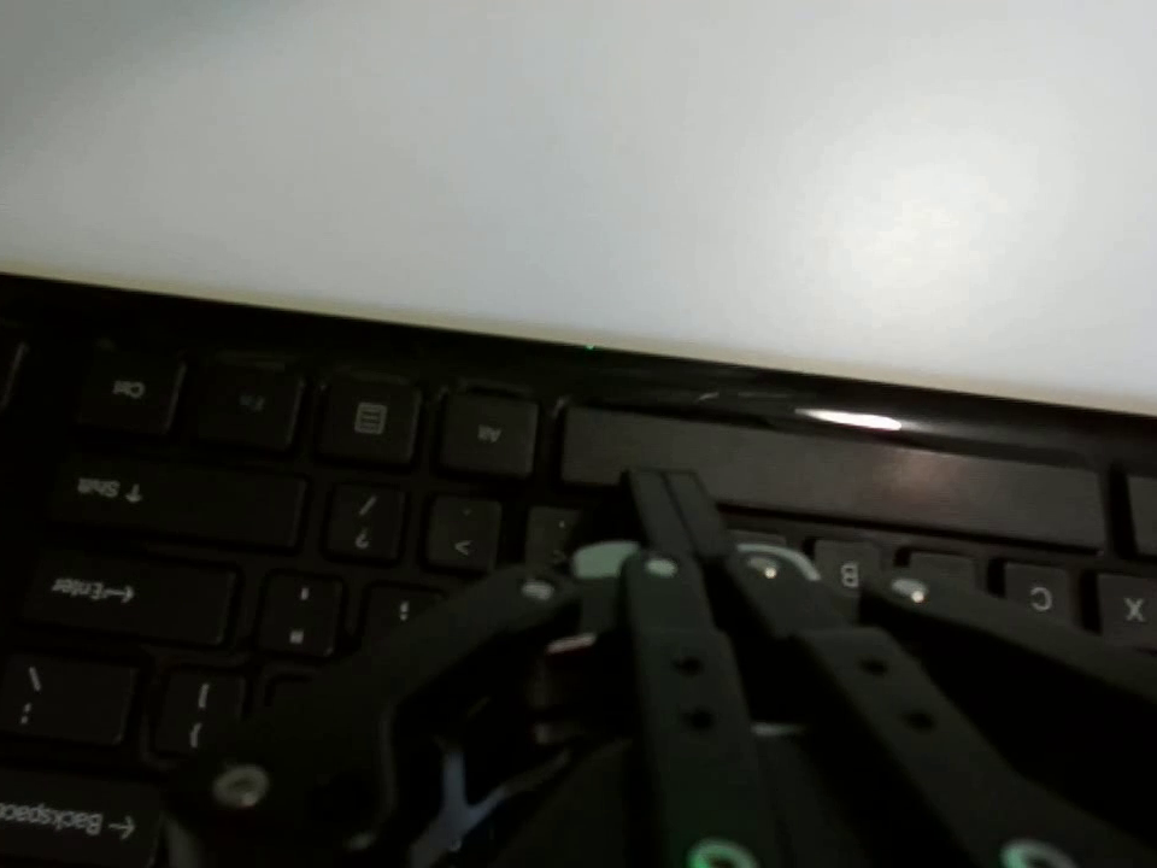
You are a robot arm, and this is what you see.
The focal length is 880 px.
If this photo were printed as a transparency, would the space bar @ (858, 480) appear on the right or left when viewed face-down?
Left.
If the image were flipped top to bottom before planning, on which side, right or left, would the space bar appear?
Right.
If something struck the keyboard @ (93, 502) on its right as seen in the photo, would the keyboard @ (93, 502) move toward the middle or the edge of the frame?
The edge.
